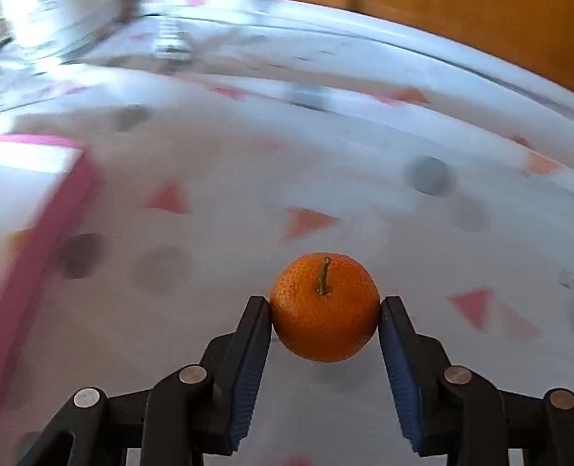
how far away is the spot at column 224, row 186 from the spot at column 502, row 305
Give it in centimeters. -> 17.6 cm.
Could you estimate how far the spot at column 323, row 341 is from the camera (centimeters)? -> 11.1 cm.
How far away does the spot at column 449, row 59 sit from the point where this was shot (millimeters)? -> 267 mm.
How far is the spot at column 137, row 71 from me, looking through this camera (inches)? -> 10.2 in.
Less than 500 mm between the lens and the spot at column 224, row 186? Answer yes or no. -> Yes.
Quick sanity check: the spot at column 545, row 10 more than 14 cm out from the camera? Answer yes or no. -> Yes.
